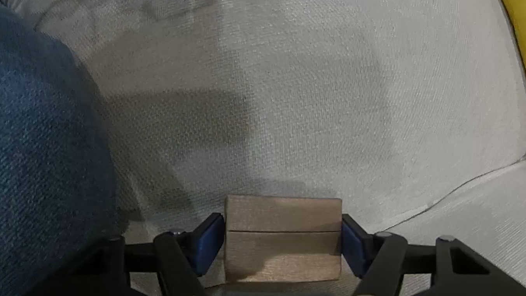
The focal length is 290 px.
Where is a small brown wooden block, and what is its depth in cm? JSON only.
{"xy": [276, 238], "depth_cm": 12.3}
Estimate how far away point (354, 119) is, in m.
0.199
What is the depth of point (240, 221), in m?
0.122
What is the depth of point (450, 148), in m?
0.221
